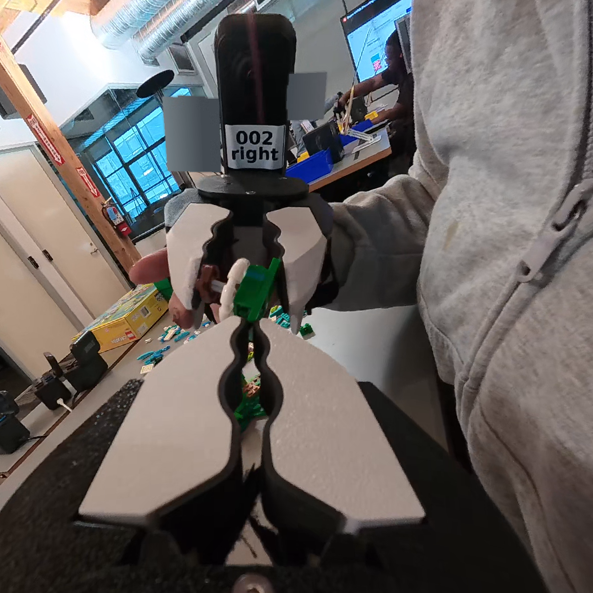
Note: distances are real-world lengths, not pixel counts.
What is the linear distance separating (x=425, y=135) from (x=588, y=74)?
0.695ft

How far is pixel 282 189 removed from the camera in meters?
0.232

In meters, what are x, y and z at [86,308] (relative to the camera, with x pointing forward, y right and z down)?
(4.500, -2.872, 0.191)

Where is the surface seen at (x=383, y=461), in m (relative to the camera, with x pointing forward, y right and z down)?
(0.072, 0.017, 0.035)

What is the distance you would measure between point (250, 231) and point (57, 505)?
7.67 inches

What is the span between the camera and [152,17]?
4.677m

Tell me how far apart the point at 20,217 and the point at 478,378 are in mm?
5383

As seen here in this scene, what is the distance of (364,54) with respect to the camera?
5.270m

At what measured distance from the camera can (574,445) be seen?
0.374 ft

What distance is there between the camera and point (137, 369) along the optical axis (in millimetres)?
607

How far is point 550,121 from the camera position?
0.482ft

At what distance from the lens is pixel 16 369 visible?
3446 millimetres

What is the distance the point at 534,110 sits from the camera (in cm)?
15.4

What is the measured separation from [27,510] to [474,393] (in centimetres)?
17.8

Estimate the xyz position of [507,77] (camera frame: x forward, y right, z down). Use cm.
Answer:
(16.8, 7.9, -8.2)

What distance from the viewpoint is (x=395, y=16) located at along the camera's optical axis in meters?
5.107
